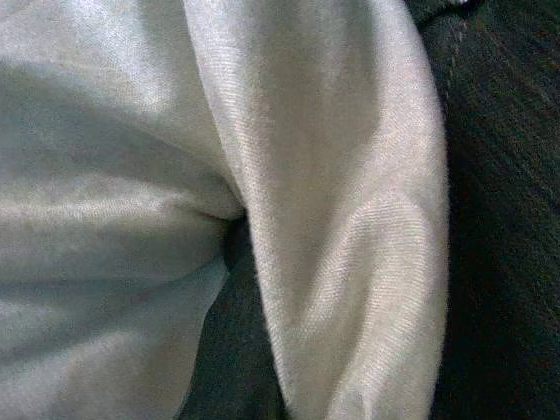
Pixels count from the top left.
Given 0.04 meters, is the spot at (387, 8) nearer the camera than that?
No.
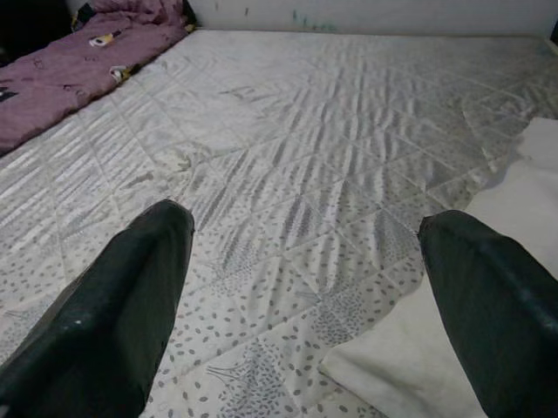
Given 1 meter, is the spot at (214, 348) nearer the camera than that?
Yes.
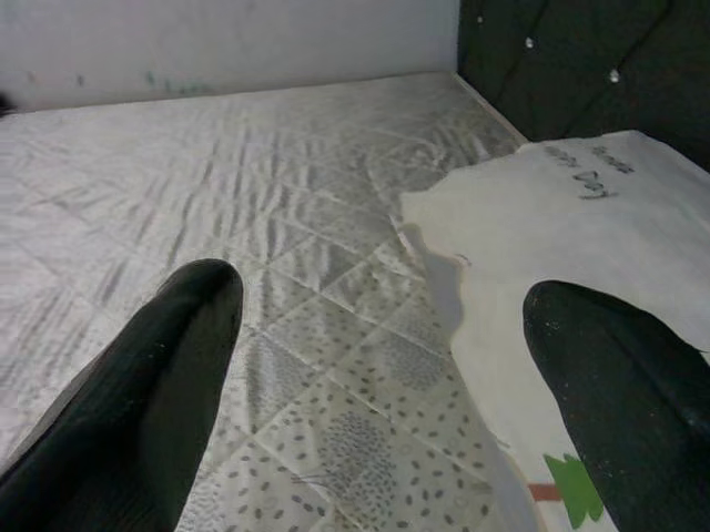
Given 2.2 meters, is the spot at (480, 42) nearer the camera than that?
Yes.
